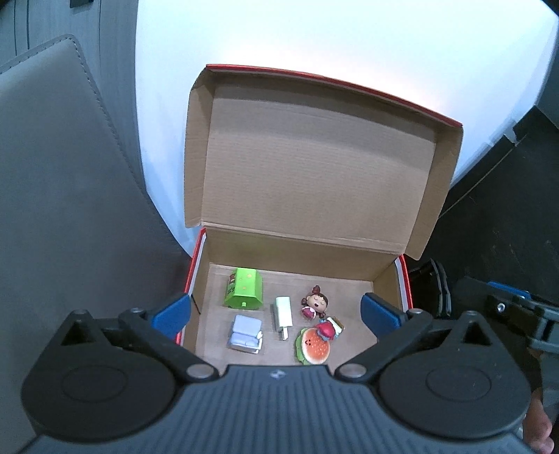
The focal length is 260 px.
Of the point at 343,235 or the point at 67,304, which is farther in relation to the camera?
the point at 343,235

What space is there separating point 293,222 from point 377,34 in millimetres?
274

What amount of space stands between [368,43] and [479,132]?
217mm

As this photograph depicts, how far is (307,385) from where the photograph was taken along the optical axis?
5.6 centimetres

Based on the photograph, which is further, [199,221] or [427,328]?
[199,221]

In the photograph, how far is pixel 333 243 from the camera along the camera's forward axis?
376 millimetres

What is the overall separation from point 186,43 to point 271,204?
0.247 metres

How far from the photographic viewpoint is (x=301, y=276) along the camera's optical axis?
45.9cm

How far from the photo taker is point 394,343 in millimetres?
71

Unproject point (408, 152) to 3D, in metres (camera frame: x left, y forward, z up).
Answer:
(-0.182, 0.316, 0.113)

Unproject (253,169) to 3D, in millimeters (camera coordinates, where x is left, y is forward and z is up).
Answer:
(27, 331, 83)

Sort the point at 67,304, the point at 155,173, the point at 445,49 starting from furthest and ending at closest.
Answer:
the point at 155,173 → the point at 445,49 → the point at 67,304

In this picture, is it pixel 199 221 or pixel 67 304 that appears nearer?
pixel 67 304

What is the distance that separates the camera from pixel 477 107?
0.259 meters

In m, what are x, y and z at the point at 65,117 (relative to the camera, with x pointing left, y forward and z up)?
(0.173, 0.149, 0.097)

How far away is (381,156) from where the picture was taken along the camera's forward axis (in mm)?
319

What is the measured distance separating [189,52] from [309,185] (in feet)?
0.779

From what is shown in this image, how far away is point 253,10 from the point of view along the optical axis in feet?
0.721

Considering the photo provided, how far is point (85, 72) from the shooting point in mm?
158

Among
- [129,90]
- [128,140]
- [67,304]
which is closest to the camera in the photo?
[67,304]

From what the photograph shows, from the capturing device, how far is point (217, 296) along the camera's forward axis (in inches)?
16.36

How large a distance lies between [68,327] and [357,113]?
0.342m

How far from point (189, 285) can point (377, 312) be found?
254 mm
